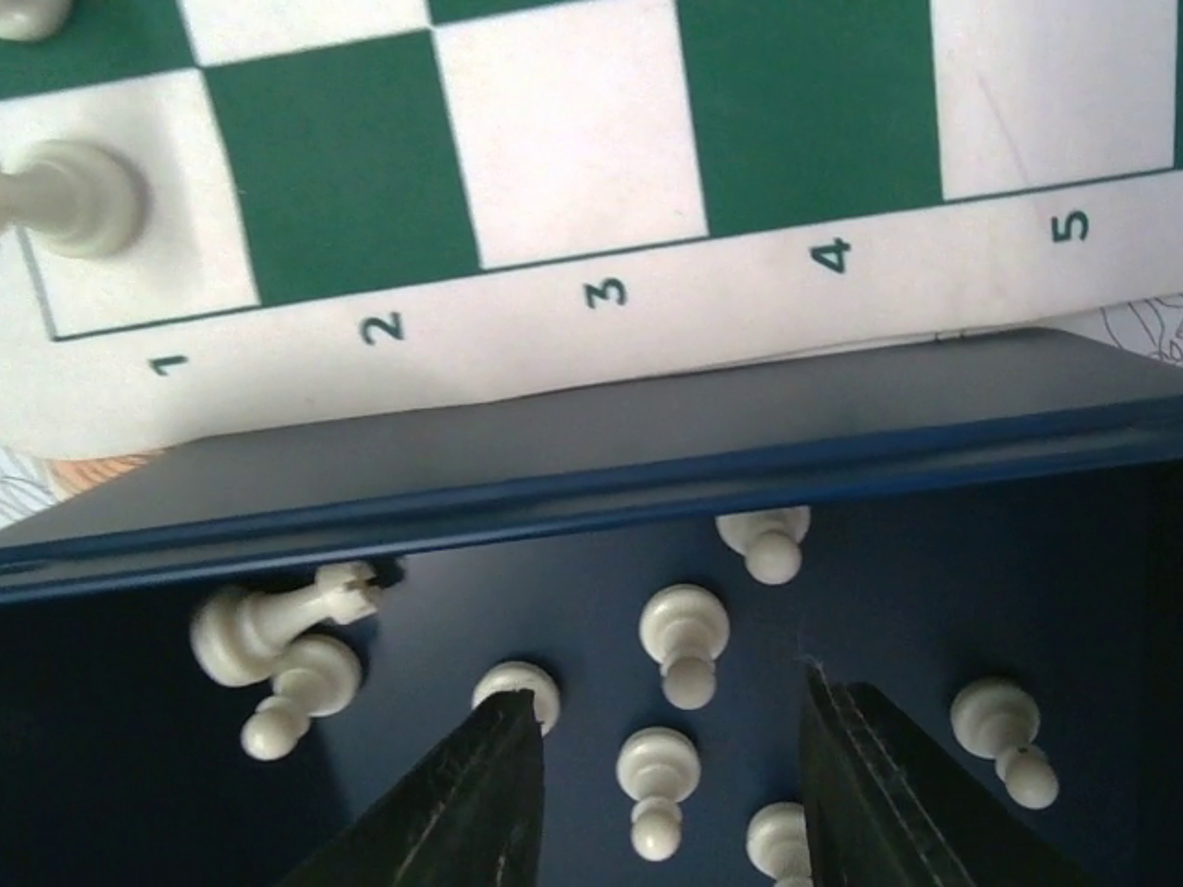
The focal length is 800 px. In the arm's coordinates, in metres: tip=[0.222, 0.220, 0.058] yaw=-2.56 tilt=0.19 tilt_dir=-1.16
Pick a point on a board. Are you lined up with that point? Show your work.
Board: pixel (507, 198)
Spot straight below the gripper: (681, 574)
Gap right in the image ≈ -0.026 m
Gap up in the image ≈ 0.065 m
Image right, in the arm's axes = (cos(yaw), sin(yaw)) = (cos(-2.56), sin(-2.56)) = (-0.836, -0.549)
Image up, in the arm's axes = (-sin(yaw), cos(yaw)) = (0.549, -0.836)
Move = gap right × image right + gap up × image up = -0.026 × (-0.836, -0.549) + 0.065 × (0.549, -0.836) = (0.057, -0.040) m
Goal = tip + move = (0.222, 0.220) + (0.057, -0.040) = (0.279, 0.180) m
Distance to move = √(0.057² + (-0.040)²) = 0.070 m
Lined up (within 0.02 m)? 0.070 ≥ 0.02, so no
